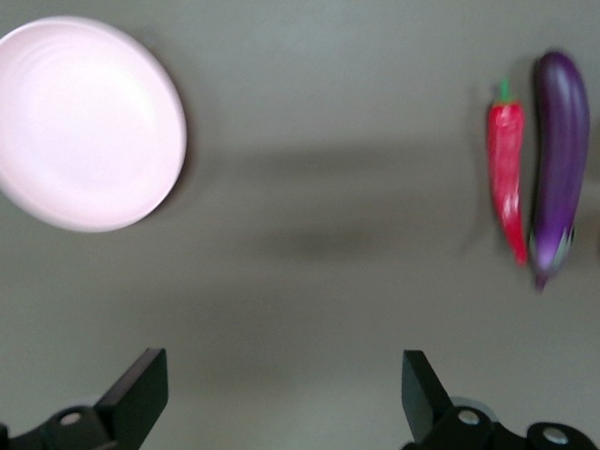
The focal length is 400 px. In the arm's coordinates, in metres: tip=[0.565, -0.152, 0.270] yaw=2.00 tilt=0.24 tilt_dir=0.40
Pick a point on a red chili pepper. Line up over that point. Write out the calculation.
Red chili pepper: pixel (503, 137)
Where the gripper would land: (302, 184)
Offset right in the picture ≈ 0.197 m
Offset up in the picture ≈ 0.049 m
Picture right, in the arm's axes = (cos(yaw), sin(yaw)) = (cos(2.00), sin(2.00)) = (-0.416, 0.909)
Picture up, in the arm's axes = (-sin(yaw), cos(yaw)) = (-0.909, -0.416)
Move = offset right · picture right + offset up · picture up = 0.197 · (-0.416, 0.909) + 0.049 · (-0.909, -0.416) = (-0.126, 0.159) m
Target = tip + move = (0.565, -0.152) + (-0.126, 0.159) = (0.439, 0.007) m
Distance to move = √((-0.126)² + 0.159²) = 0.203 m
Lined up before moving (within 0.02 m)? 0.203 ≥ 0.02, so no
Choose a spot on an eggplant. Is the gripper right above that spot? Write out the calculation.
Eggplant: pixel (562, 106)
Where the gripper would land: (302, 184)
Offset right in the picture ≈ 0.245 m
Offset up in the picture ≈ 0.078 m
Picture right, in the arm's axes = (cos(yaw), sin(yaw)) = (cos(2.00), sin(2.00)) = (-0.416, 0.909)
Picture up, in the arm's axes = (-sin(yaw), cos(yaw)) = (-0.909, -0.416)
Move = offset right · picture right + offset up · picture up = 0.245 · (-0.416, 0.909) + 0.078 · (-0.909, -0.416) = (-0.173, 0.190) m
Target = tip + move = (0.565, -0.152) + (-0.173, 0.190) = (0.392, 0.038) m
Distance to move = √((-0.173)² + 0.190²) = 0.257 m
Lined up (within 0.02 m)? 0.257 ≥ 0.02, so no
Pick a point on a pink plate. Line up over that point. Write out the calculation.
Pink plate: pixel (83, 136)
Where the gripper would land: (302, 184)
Offset right in the picture ≈ -0.218 m
Offset up in the picture ≈ 0.058 m
Picture right, in the arm's axes = (cos(yaw), sin(yaw)) = (cos(2.00), sin(2.00)) = (-0.416, 0.909)
Picture up, in the arm's axes = (-sin(yaw), cos(yaw)) = (-0.909, -0.416)
Move = offset right · picture right + offset up · picture up = -0.218 · (-0.416, 0.909) + 0.058 · (-0.909, -0.416) = (0.038, -0.222) m
Target = tip + move = (0.565, -0.152) + (0.038, -0.222) = (0.603, -0.374) m
Distance to move = √(0.038² + (-0.222)²) = 0.225 m
Lined up before moving (within 0.02 m)? 0.225 ≥ 0.02, so no
